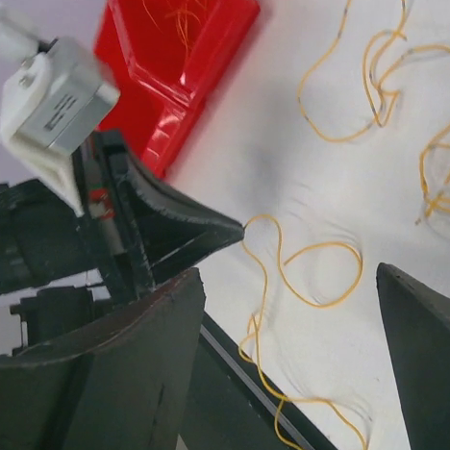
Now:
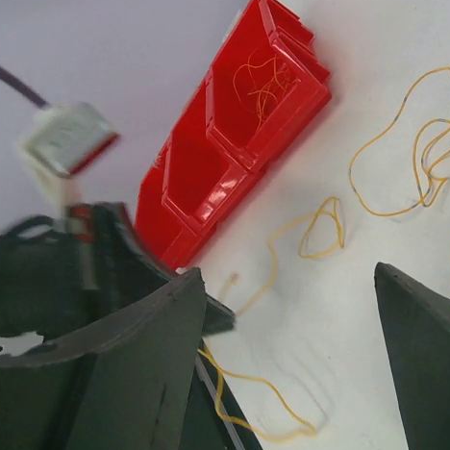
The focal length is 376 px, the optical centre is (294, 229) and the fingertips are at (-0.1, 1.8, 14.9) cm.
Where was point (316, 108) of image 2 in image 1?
[246, 24]
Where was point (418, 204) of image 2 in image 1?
[373, 123]
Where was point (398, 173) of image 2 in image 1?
[349, 94]
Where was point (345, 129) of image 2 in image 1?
[284, 48]
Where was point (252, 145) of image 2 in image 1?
[185, 79]
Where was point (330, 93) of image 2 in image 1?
[258, 6]
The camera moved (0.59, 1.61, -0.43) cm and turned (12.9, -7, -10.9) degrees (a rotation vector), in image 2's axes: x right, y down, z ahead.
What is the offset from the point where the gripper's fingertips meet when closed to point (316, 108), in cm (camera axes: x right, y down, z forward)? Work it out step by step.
In image 1: (246, 24)
Lens distortion: small
Without the rotation = (246, 24) rotated by (-12.9, 7, 10.9) degrees = (323, 123)
Parallax in y = 123 - 108 = 15 px
Pixels from centre = 123 - 229 = -106 px
Depth = (focal length * move down - pixels from centre * move ahead) / parallax = (376 * 1.61 - (-106) * (-0.43)) / 15 = (605.36 - 45.58) / 15 = 559.78 / 15 = 37.3 cm
Right of the camera = (x - centre x) * depth / focal length = (316 - 294) * 37.3 / 376 = 2.2 cm
Down from the camera = (y - centre y) * depth / focal length = (108 - 229) * 37.3 / 376 = -12.0 cm
From the fingertips = (right, down, depth) - fingertips = (2.2, -12.0, 37.3) - (-0.1, 1.8, 14.9) = (2.3, -13.8, 22.4) cm
Between the fingers? no
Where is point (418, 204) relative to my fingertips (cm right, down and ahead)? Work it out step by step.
In image 1: (373, 123)
Lens distortion: small
Without the rotation = (373, 123) rotated by (-12.9, 7, 10.9) degrees = (430, 229)
Parallax in y = 229 - 204 = 25 px
Pixels from centre = 229 - 229 = 0 px
Depth = (focal length * move down - pixels from centre * move ahead) / parallax = (376 * 1.61 - 0 * (-0.43)) / 25 = (605.36 - 0) / 25 = 605.36 / 25 = 24.2 cm
Right of the camera = (x - centre x) * depth / focal length = (418 - 294) * 24.2 / 376 = 8.0 cm
Down from the camera = (y - centre y) * depth / focal length = (204 - 229) * 24.2 / 376 = -1.6 cm
From the fingertips = (right, down, depth) - fingertips = (8.0, -1.6, 24.2) - (-0.1, 1.8, 14.9) = (8.1, -3.4, 9.3) cm
Between the fingers? no
